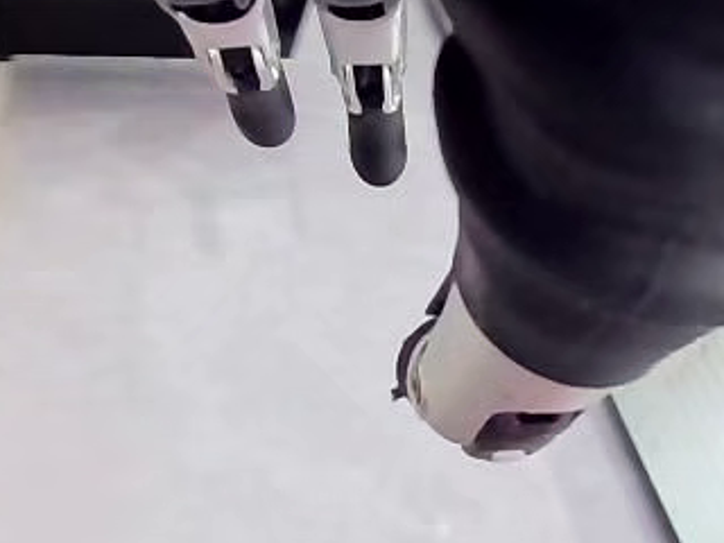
depth from camera for the spot at 256,19
Answer:
138 mm
How distant is the spot at 621,157 from the spot at 471,324?
Answer:
38 mm
Depth check: which is nearer the camera, the spot at 528,150 or the spot at 569,385?
Answer:
the spot at 528,150
For this image, determine the depth of the spot at 621,157.
Answer:
59 mm
Where along the depth axis is the spot at 516,342, counting from the camera?
Answer:
84 mm
For this image, determine the depth of the spot at 548,173.
Answer:
65 mm
how far away is the spot at 471,324 from the camera in this shot
Answer:
91 mm
